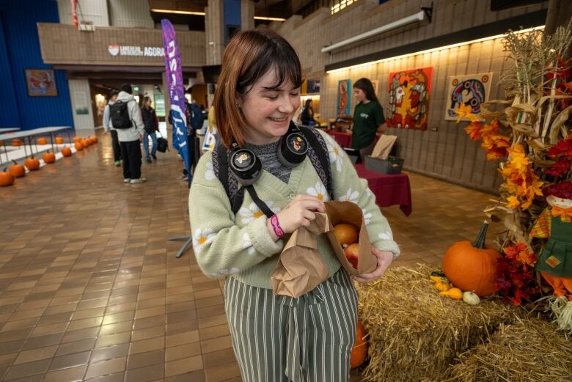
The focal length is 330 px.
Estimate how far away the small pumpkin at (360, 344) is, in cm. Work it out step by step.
Edge pixels: (360, 320), (356, 368)
Actual size ~ 30.2 cm
Apparent size = sqrt((360 - 356)**2 + (368 - 320)**2) = 48 px
Distance from the camera = focal length * actual size / apparent size = 330 * 30.2 / 48 = 207.6 cm
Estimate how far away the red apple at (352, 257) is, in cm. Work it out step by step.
Edge pixels: (356, 242), (355, 269)
Actual size ~ 8.7 cm
Apparent size = sqrt((356 - 355)**2 + (269 - 242)**2) = 27 px
Distance from the camera = focal length * actual size / apparent size = 330 * 8.7 / 27 = 106.3 cm
